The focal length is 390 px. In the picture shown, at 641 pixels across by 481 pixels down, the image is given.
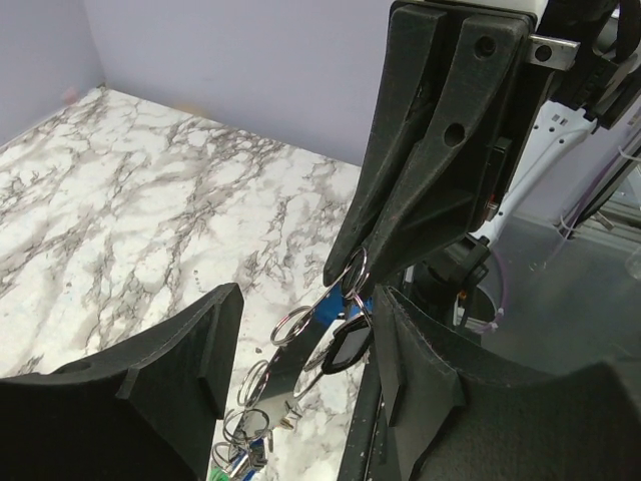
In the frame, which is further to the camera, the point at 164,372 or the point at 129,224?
the point at 129,224

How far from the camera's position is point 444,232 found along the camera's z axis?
198 mm

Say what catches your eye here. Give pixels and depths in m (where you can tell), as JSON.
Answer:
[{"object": "keyring", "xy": [295, 323]}, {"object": "black fob", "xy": [348, 343], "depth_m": 0.176}]

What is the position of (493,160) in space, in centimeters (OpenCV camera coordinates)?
(7.9, -3.9, 18.2)

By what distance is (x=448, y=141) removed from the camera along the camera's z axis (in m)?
0.160

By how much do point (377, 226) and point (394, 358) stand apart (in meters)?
0.071

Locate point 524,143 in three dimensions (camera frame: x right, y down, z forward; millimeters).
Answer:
(95, -48, 184)

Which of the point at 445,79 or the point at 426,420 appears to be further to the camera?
the point at 445,79

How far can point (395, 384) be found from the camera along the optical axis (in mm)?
106

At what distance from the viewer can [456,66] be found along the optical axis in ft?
0.499

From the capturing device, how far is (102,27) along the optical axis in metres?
0.791

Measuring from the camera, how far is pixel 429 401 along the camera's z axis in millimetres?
74

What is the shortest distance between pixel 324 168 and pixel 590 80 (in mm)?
564

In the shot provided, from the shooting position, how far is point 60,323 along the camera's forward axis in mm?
494

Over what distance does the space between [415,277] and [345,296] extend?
1.519 feet

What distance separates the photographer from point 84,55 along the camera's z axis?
804mm

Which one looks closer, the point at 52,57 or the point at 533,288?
the point at 533,288

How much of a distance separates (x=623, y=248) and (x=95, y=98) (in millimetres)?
1127
